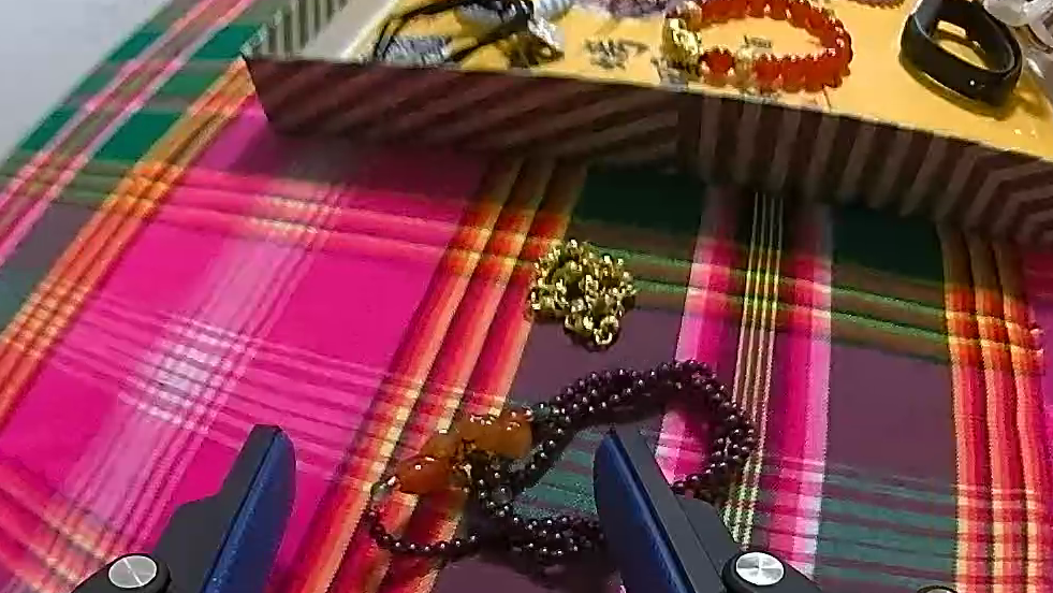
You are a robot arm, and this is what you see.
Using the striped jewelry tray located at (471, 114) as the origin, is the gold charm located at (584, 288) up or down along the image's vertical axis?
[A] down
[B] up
A
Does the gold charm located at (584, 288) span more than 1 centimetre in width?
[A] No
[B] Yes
B
